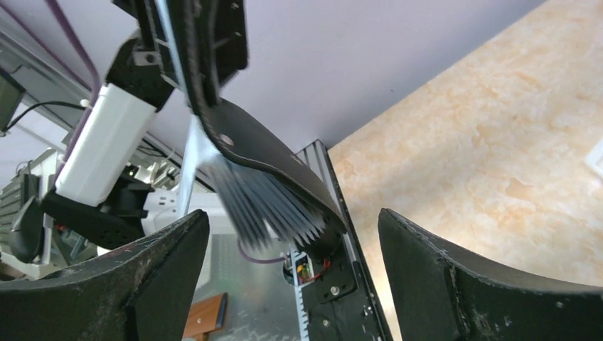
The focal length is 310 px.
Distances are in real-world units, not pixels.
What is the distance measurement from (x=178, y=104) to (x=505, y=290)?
71.3 cm

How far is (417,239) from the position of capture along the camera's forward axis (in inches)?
4.05

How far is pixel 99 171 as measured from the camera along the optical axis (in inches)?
14.45

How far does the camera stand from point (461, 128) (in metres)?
0.54

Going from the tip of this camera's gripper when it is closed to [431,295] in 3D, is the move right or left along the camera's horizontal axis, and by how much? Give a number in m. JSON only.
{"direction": "right", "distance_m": 0.042}

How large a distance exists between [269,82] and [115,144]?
0.40 m

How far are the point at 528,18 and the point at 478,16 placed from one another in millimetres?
90

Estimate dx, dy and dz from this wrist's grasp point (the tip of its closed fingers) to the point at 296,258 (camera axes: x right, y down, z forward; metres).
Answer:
(-0.007, 0.147, 0.448)

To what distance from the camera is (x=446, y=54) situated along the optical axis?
2.241 feet

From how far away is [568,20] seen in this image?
52.8 cm

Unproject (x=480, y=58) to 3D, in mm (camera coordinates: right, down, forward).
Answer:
(355, -227, 606)

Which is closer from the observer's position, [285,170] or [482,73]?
[285,170]

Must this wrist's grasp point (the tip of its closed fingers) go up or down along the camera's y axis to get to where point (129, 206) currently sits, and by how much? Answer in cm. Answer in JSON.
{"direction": "down", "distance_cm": 2.6}

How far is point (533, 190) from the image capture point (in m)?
0.41

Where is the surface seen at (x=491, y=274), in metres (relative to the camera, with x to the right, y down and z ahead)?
(0.046, 0.025, 0.073)

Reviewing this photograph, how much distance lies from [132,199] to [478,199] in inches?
19.55

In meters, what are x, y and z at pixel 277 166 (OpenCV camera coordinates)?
(-0.011, -0.003, 0.144)

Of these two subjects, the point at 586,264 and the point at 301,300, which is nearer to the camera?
the point at 586,264

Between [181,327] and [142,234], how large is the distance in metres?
0.36

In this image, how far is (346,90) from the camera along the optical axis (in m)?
0.72

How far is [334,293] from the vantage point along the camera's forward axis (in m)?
0.49

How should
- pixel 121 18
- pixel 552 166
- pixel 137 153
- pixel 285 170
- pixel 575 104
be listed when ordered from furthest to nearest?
pixel 137 153 > pixel 121 18 > pixel 575 104 > pixel 552 166 > pixel 285 170

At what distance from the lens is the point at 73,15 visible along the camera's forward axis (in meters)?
0.54

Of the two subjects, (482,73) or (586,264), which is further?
(482,73)

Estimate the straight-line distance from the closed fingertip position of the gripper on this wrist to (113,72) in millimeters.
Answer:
257

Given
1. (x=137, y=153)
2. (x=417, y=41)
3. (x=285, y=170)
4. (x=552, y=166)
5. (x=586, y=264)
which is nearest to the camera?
(x=285, y=170)

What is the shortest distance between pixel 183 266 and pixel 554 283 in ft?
0.36
